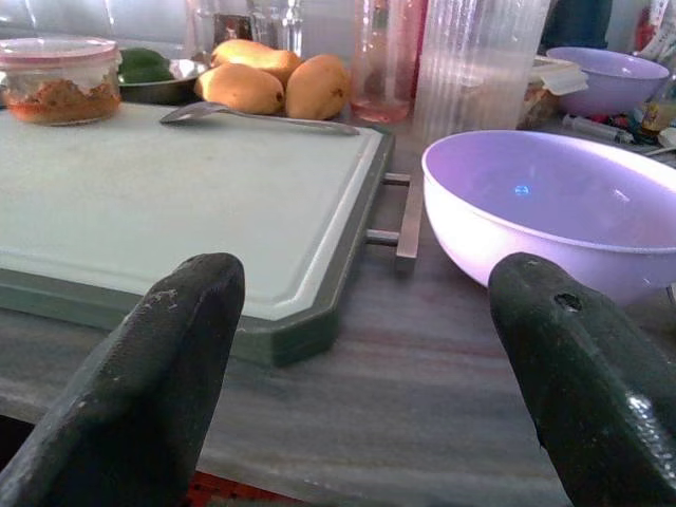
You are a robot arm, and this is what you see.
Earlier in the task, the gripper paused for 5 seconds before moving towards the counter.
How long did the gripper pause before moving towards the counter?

It paused for 5 seconds.

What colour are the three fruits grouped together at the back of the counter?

The three fruits are yellow.

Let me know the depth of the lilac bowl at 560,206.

25.8 cm

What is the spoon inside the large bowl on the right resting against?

That bowl is empty; the spoon is on the board

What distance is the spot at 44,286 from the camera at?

19.4 cm

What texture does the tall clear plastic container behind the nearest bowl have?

vertical ridges

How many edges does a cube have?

A cube has twelve edges.

